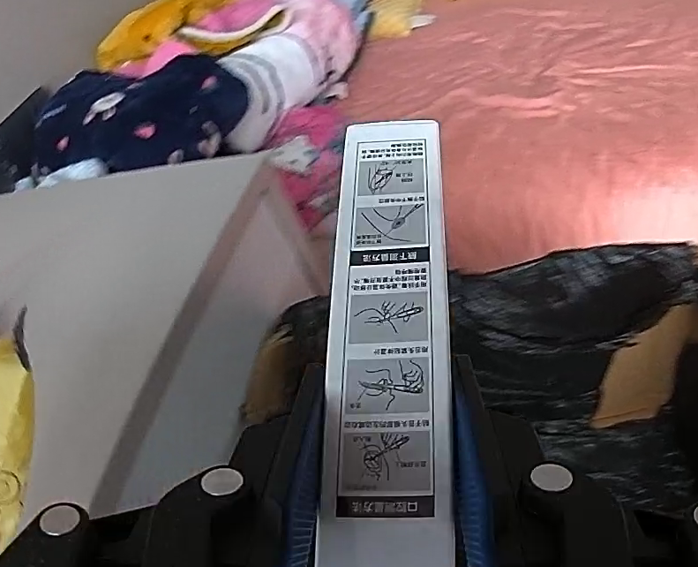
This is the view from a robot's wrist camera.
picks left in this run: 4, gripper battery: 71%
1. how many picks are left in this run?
There are 4 picks left in this run.
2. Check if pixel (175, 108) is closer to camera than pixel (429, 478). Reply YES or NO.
NO
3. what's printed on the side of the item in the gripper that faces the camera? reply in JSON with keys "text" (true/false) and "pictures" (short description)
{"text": true, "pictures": "line drawings on grey panels"}
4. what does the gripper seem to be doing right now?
holding a long white box
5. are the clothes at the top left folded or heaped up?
heaped up
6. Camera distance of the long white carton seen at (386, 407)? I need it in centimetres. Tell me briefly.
Maybe 10.6 centimeters.
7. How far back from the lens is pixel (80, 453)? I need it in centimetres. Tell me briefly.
25.0 centimeters or so.
